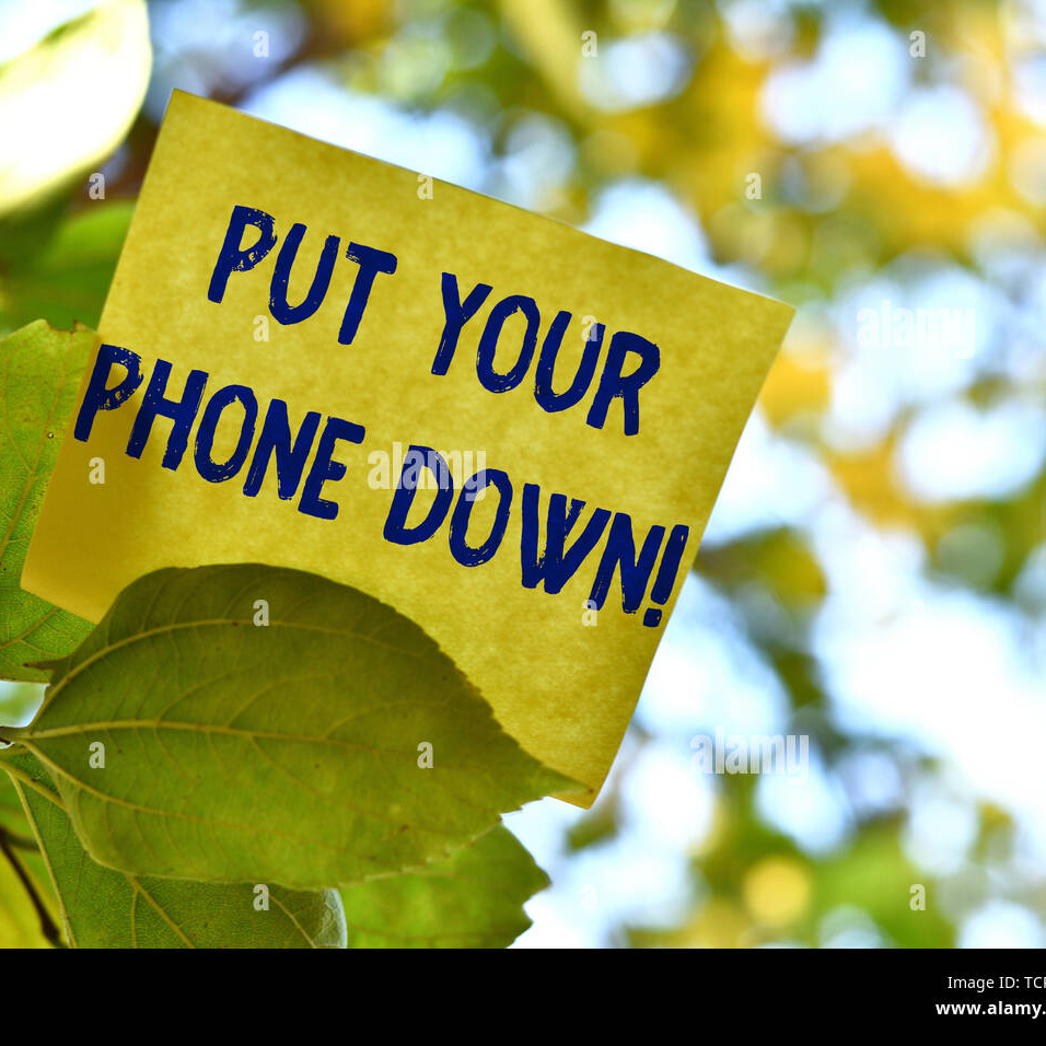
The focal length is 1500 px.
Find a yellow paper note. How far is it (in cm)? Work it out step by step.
Position in the image: (392, 372)
Edges: (107, 309), (705, 520)
Size in the image = √((705 − 107)² + (520 − 309)²) = 634 px
Physical size ≈ 7.9 cm
Distance = focal length × physical size ÷ size in the image = 1500 × 7.9 ÷ 634 = 18.7 cm
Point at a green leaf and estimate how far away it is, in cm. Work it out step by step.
Position in the image: (274, 734)
Edges: (4, 730), (577, 786)
Size in the image = √((577 − 4)² + (786 − 730)²) = 576 px
Physical size ≈ 6.5 cm
Distance = focal length × physical size ÷ size in the image = 1500 × 6.5 ÷ 576 = 16.9 cm
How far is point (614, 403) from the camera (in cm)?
18.8
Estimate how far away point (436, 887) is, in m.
0.22
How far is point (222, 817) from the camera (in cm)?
16.9
